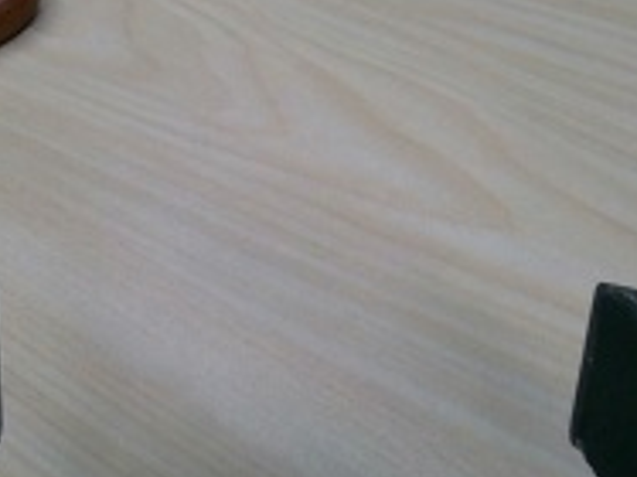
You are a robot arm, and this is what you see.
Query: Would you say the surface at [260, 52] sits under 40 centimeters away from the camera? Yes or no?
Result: yes
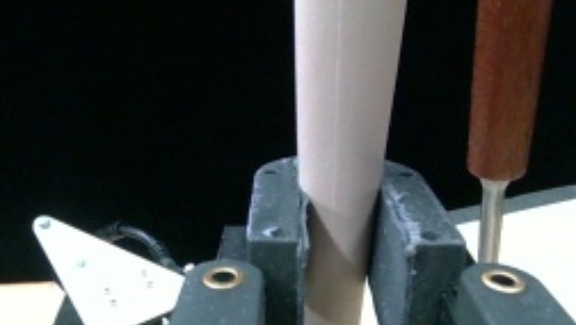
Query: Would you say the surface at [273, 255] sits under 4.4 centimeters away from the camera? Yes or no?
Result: no
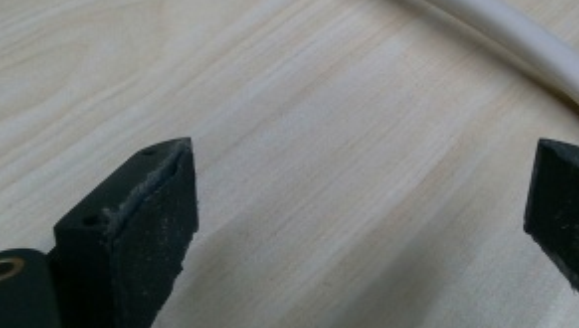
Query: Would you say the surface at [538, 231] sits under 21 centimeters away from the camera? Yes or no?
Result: yes
